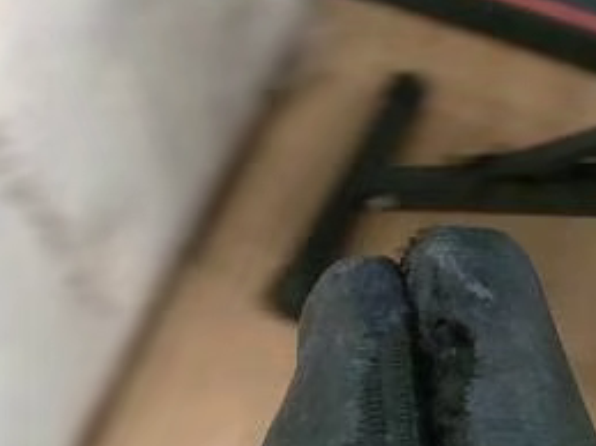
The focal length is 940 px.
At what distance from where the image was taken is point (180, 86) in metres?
0.857

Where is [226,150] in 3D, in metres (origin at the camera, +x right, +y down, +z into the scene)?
(-0.072, -0.077, 0.960)

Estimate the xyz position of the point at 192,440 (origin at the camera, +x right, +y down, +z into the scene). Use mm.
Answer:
(-89, 183, 826)

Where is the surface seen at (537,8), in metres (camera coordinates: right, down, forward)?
(0.135, -0.121, 0.507)

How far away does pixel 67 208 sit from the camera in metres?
0.744

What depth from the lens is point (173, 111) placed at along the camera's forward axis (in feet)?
2.810

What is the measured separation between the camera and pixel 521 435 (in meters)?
0.069

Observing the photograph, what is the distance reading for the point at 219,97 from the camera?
92.0 cm

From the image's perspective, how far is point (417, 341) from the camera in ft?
0.272

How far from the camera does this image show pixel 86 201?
763 millimetres

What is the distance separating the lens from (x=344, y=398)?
0.076 metres

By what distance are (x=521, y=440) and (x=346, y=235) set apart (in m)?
0.862

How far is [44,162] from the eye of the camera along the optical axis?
707 millimetres
